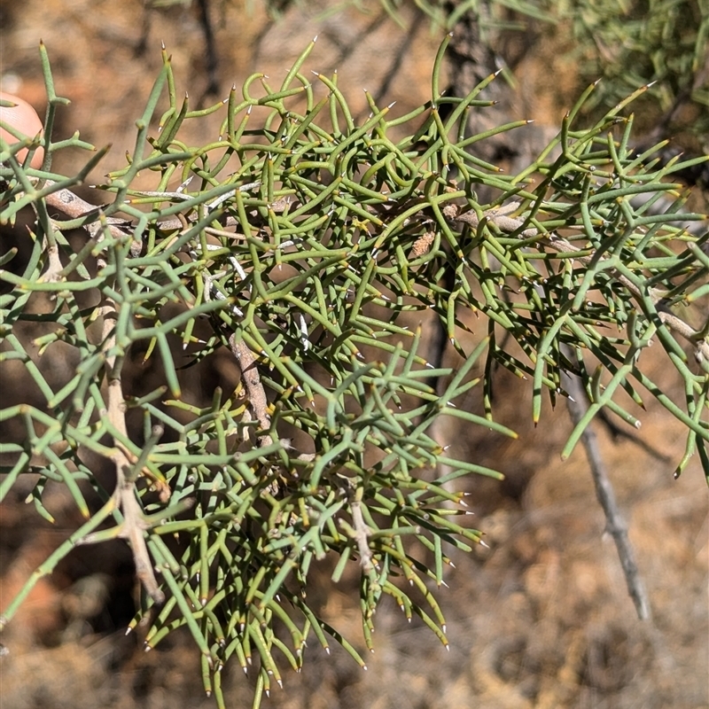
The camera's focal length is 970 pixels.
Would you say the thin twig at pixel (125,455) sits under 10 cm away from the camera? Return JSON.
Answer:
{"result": false}
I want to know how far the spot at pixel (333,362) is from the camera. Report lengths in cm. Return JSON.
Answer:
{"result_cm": 26.2}
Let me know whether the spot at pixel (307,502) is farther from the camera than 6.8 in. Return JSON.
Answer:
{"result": true}
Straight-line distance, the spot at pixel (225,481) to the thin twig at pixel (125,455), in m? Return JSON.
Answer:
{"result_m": 0.030}
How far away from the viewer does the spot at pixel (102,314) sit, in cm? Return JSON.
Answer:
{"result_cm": 24.4}
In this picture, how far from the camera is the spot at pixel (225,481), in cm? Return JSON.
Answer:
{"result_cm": 24.7}
